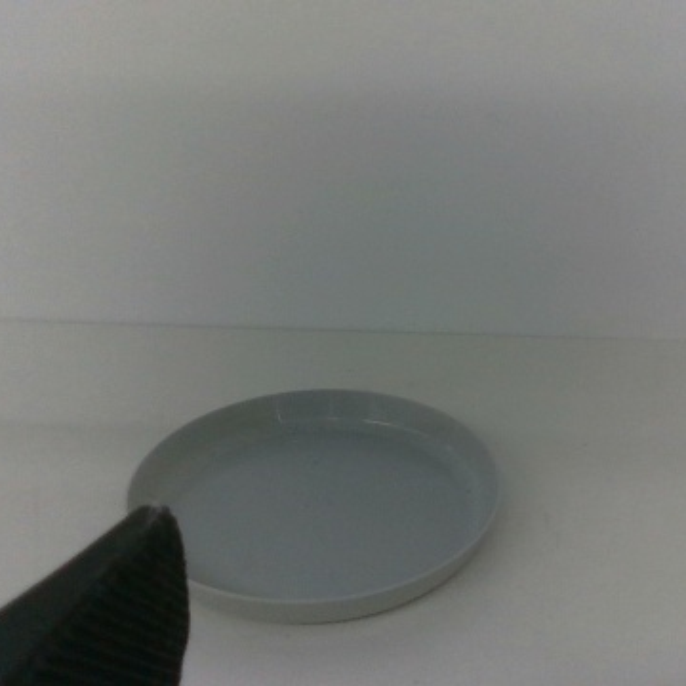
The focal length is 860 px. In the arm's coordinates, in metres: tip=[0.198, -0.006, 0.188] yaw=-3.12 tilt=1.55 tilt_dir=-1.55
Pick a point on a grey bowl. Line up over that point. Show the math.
Grey bowl: pixel (313, 500)
Spot straight below the gripper: below the image
Gap right in the image ≈ -0.053 m
Gap up in the image ≈ 0.292 m
Image right, in the arm's axes = (cos(yaw), sin(yaw)) = (cos(-3.12), sin(-3.12)) = (-1.000, -0.022)
Image up, in the arm's axes = (-sin(yaw), cos(yaw)) = (0.022, -1.000)
Move = gap right × image right + gap up × image up = -0.053 × (-1.000, -0.022) + 0.292 × (0.022, -1.000) = (0.059, -0.291) m
New position = tip + move = (0.198, -0.006) + (0.059, -0.291) = (0.257, -0.297) m
Length of the move = √(0.059² + (-0.291)²) = 0.297 m
Already lined up (within 0.02 m)? 0.297 ≥ 0.02, so no
